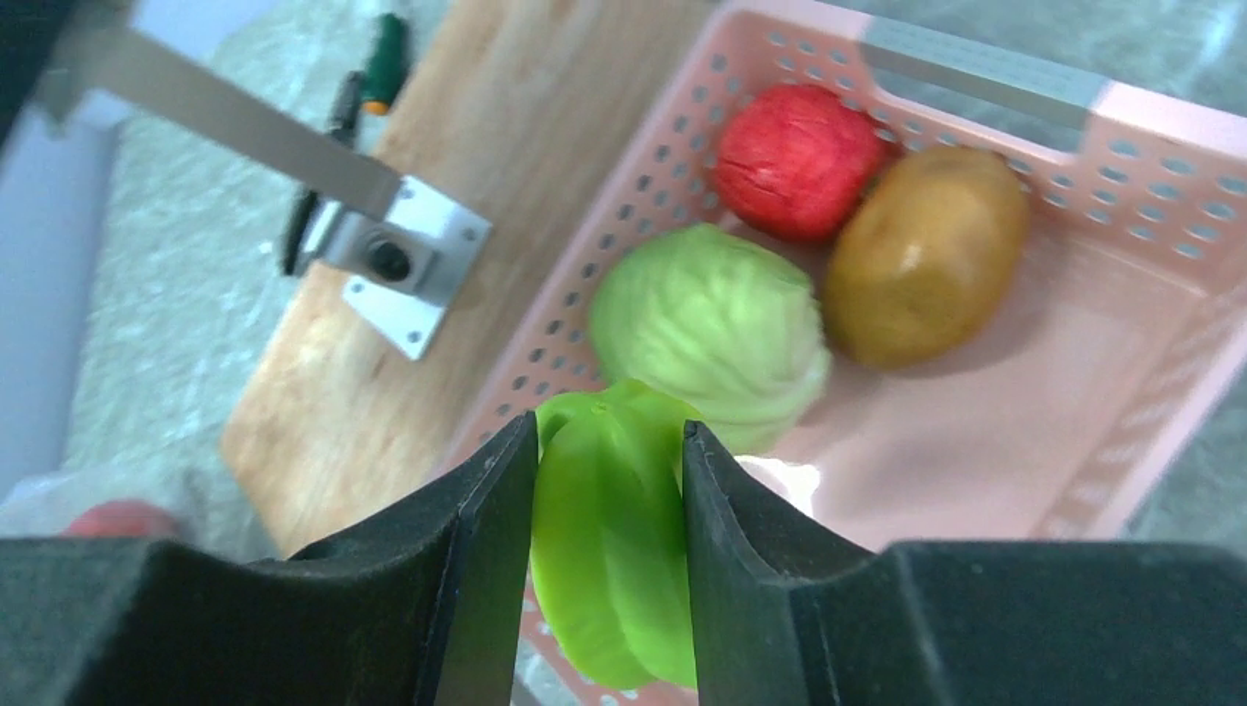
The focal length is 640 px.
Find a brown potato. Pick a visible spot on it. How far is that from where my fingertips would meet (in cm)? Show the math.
Where the fingertips would meet: at (610, 430), depth ≈ 14.9 cm
Brown potato: at (928, 246), depth ≈ 22.5 cm
Forward = object depth − fingertip depth = 22.5 − 14.9 = 7.6 cm
Right of the fingertips ≈ 11.0 cm
Down from the fingertips ≈ -5.5 cm
Straight-line distance = √(forward² + right² + down²) = √(7.6² + 11.0² + (-5.5)²) = 14.5 cm
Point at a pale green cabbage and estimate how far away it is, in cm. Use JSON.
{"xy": [703, 309], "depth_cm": 22.8}
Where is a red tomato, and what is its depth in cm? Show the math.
Location: (803, 150)
Opposite edges: (751, 226), (837, 97)
Apparent size = √((837 − 751)² + (226 − 97)²) = 155 px
Physical size ≈ 6.1 cm
Depth = focal length × physical size ÷ apparent size = 640 × 6.1 ÷ 155 = 25.2 cm
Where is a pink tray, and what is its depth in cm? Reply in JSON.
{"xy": [1006, 441], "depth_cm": 25.1}
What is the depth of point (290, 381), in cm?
47.2
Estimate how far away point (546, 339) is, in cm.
28.5
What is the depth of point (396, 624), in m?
0.058
